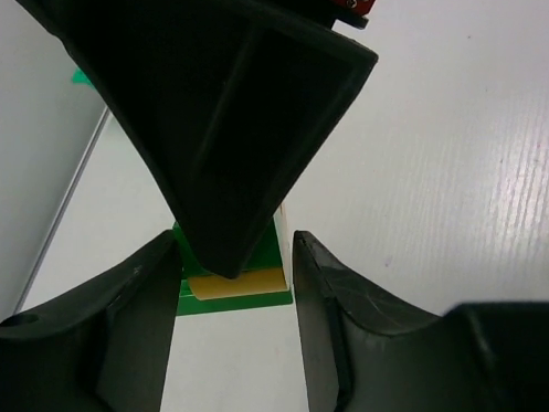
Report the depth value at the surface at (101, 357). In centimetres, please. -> about 7.2 cm
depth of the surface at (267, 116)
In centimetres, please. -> about 9.6 cm
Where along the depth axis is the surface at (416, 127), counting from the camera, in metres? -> about 0.348 m
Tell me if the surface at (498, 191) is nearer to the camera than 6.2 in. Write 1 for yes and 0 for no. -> 0
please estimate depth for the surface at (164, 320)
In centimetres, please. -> about 12.0 cm
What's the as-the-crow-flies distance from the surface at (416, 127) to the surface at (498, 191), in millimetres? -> about 81 mm
